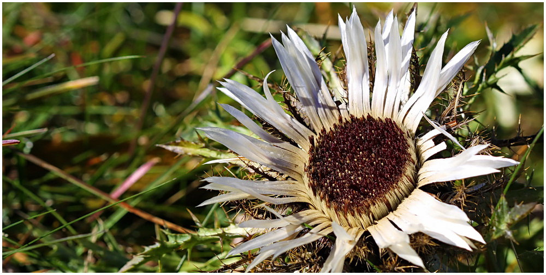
* **measured depth of the flower disc florets:** 16.5 centimeters
* **measured depth of the spiny leaf at 195,149:** 19.0 centimeters
* **object width the flower disc florets:** 3.2 centimeters
